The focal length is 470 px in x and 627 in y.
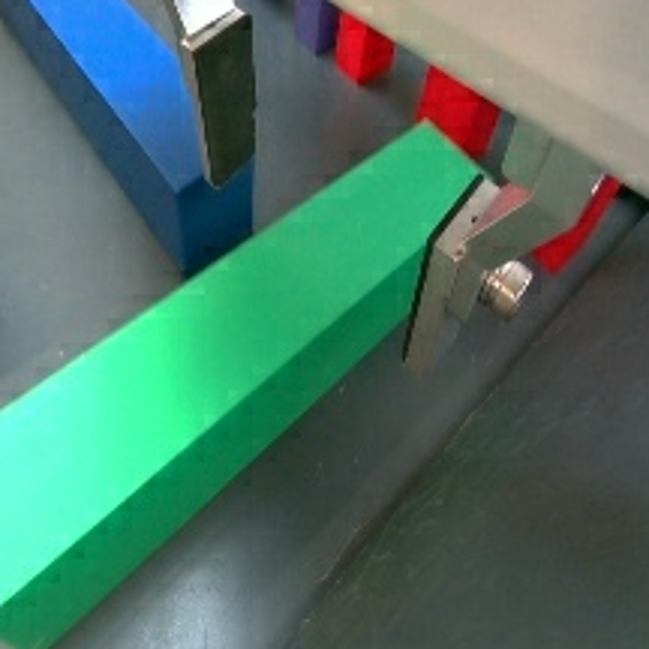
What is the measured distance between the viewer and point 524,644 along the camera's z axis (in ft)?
0.345

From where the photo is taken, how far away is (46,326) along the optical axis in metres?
0.177

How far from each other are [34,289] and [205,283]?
87 mm

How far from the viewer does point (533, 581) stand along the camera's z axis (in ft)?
0.380

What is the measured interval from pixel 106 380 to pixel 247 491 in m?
0.056

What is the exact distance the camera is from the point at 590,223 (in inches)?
8.45

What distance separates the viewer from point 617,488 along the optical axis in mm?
127

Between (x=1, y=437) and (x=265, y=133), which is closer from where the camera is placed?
(x=1, y=437)

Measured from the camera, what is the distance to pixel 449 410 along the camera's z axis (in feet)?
0.611

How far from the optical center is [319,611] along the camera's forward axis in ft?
0.445

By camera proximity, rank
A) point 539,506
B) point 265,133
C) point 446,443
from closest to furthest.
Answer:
point 539,506, point 446,443, point 265,133

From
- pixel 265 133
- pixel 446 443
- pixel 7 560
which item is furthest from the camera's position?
pixel 265 133

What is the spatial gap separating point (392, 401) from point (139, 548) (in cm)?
9.9

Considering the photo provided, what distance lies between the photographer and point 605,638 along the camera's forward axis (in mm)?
100

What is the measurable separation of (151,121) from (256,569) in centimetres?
13.3

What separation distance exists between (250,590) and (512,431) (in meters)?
0.095

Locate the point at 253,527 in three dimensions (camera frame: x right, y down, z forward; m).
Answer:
(-0.024, 0.051, 0.154)

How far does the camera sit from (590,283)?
0.700 ft

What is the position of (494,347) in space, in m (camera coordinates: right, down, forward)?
(0.072, 0.007, 0.204)

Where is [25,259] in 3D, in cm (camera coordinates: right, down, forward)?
(-12.7, -2.1, 19.0)

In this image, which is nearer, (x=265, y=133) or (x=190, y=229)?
(x=190, y=229)

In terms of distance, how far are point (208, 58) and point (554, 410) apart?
0.464ft
